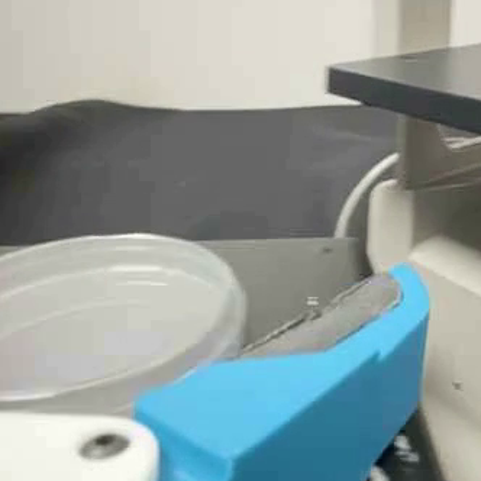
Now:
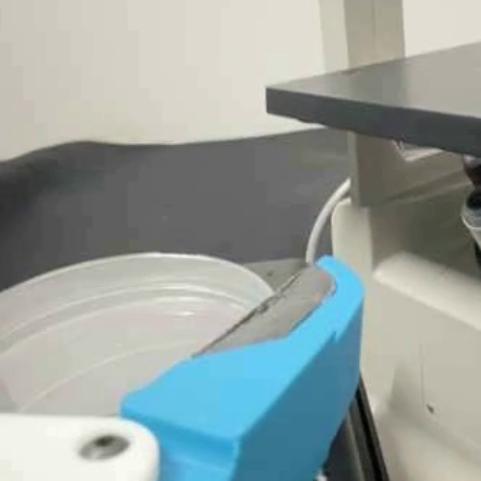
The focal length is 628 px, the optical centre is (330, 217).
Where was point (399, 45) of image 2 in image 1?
[446, 35]
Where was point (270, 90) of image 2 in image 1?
[332, 70]
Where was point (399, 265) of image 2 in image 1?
[437, 248]
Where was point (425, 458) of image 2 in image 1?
[448, 431]
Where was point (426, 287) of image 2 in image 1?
[463, 271]
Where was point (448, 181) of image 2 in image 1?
out of view
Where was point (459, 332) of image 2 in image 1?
out of view
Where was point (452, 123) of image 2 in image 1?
out of view
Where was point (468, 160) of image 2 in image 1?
out of view
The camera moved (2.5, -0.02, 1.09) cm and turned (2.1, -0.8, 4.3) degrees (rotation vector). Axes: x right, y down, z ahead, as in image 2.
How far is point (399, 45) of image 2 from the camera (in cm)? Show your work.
Same point in image 1: (446, 35)
Lens distortion: small
Without the rotation = (446, 35) rotated by (-2.1, 0.8, -4.3) degrees = (441, 51)
Shift in x = 441 − 399 = 42 px
Pixels from centre = 441 − 330 = 111 px
Depth = (focal length × move right − pixels from centre × move ahead) / shift = (628 × 2.5 − 111 × 1.09) / 42 = (1570 − 120.99) / 42 = 1449.01 / 42 = 34.5 cm
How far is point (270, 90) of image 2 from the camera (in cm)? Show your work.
Same point in image 1: (332, 70)
Lens distortion: small
Without the rotation = (332, 70) rotated by (-2.1, 0.8, -4.3) degrees = (331, 94)
Shift in x = 331 − 270 = 61 px
Pixels from centre = 331 − 330 = 1 px
Depth = (focal length × move right − pixels from centre × move ahead) / shift = (628 × 2.5 − 1 × 1.09) / 61 = (1570 − 1.09) / 61 = 1568.91 / 61 = 25.7 cm
